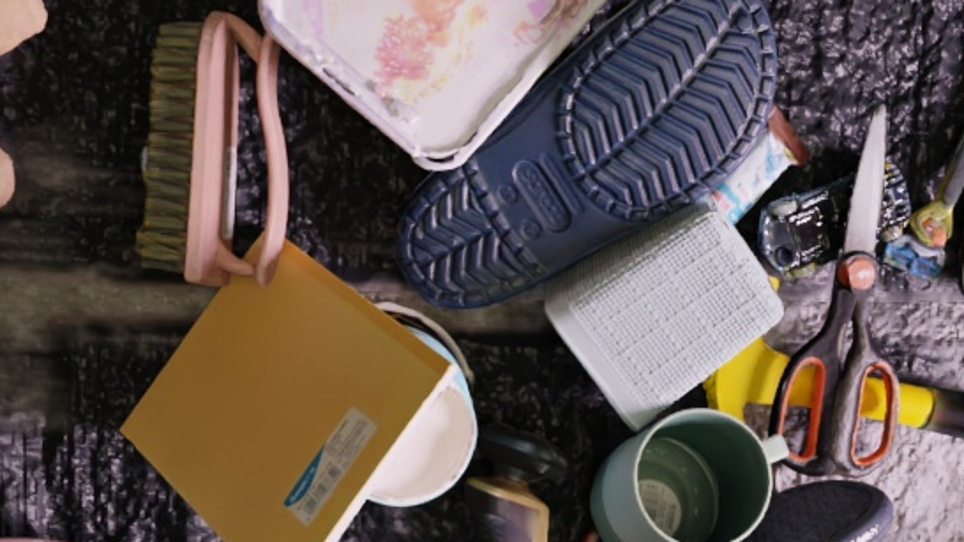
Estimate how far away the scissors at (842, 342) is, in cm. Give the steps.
Edges: (887, 111), (778, 440)
True size across the view: about 21.0 cm
Apparent size = sqrt((887 - 778)^2 + (440 - 111)^2) = 347 px
Focal length: about 1620 px
Depth = focal length * true size / apparent size = 1620 * 21.0 / 347 = 98.0 cm
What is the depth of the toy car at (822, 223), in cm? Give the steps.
Edges: (757, 251), (907, 184)
True size across the view: about 10.1 cm
Apparent size = sqrt((907 - 757)^2 + (251 - 184)^2) = 164 px
Depth = focal length * true size / apparent size = 1620 * 10.1 / 164 = 99.8 cm
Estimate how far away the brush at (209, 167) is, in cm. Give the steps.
Edges: (224, 12), (207, 285)
True size across the view: about 14.8 cm
Apparent size = sqrt((224 - 207)^2 + (285 - 12)^2) = 274 px
Depth = focal length * true size / apparent size = 1620 * 14.8 / 274 = 87.5 cm
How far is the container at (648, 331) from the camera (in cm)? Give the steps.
Edges: (582, 367), (747, 244)
True size across the view: about 11.9 cm
Apparent size = sqrt((747 - 582)^2 + (367 - 244)^2) = 206 px
Depth = focal length * true size / apparent size = 1620 * 11.9 / 206 = 93.6 cm
